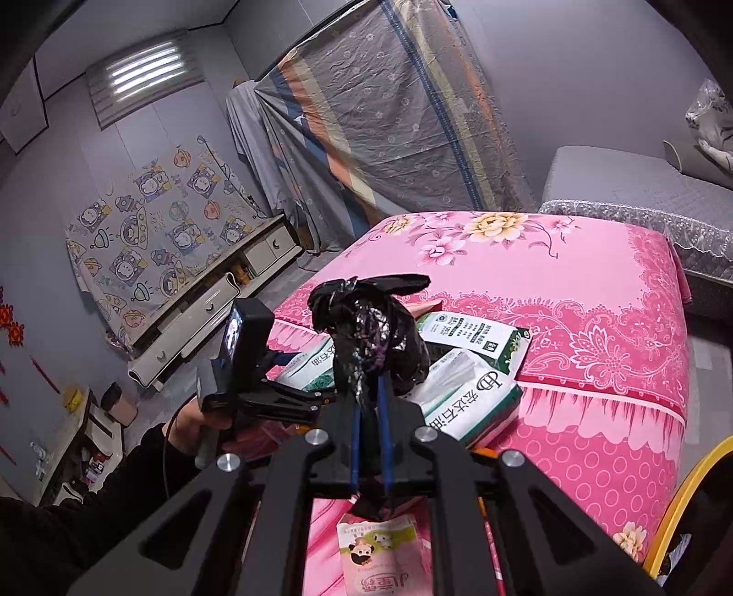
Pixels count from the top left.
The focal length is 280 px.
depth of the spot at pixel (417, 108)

Around 3.8 ft

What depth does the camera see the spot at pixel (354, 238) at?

Around 6.8 ft

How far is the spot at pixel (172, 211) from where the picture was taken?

Around 5.9 ft

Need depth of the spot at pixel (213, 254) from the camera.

Around 7.0 ft

